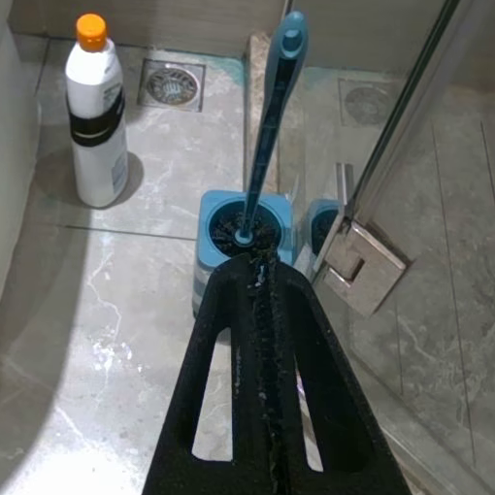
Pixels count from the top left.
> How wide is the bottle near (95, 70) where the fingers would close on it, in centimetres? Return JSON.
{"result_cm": 6.5}
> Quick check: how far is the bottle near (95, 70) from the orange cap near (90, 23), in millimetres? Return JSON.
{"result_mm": 47}
